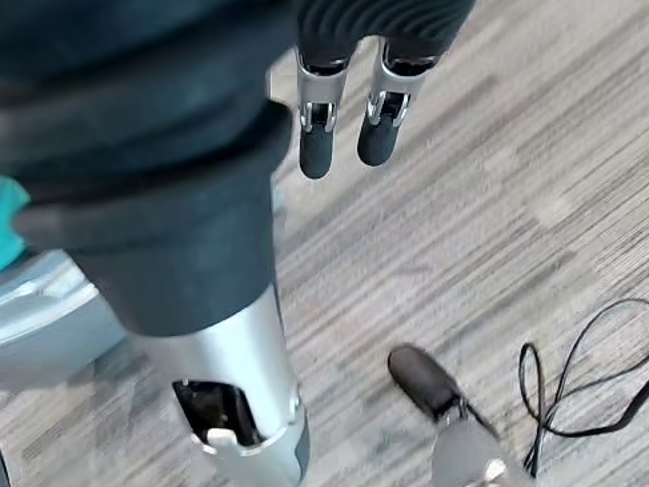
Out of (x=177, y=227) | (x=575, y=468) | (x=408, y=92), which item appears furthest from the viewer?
(x=575, y=468)

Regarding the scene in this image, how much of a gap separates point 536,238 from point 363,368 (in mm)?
324

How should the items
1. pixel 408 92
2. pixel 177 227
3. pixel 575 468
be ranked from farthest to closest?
1. pixel 575 468
2. pixel 408 92
3. pixel 177 227

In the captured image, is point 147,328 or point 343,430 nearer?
point 147,328

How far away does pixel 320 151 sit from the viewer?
16.3 cm

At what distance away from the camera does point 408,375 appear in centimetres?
61.8

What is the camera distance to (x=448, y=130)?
0.74 metres

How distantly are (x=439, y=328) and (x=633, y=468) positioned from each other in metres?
0.30

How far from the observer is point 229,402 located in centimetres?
9.8

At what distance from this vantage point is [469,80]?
0.76 m

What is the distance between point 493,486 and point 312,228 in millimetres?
500

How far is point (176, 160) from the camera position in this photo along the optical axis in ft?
0.21

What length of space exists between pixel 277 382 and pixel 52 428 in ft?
2.63

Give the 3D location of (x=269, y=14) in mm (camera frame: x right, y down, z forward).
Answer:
(-8, -32, 62)

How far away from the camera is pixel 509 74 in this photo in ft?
2.47

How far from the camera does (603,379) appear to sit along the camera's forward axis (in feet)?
2.00

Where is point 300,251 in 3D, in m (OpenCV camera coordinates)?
(-0.042, 0.013, 0.711)

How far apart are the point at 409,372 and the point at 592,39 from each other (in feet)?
1.98

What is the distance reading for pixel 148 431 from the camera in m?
0.65

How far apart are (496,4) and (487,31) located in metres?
0.05

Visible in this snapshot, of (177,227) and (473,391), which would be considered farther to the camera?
(473,391)

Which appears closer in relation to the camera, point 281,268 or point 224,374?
point 224,374

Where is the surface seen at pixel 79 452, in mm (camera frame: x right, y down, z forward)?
(-426, 363, 659)
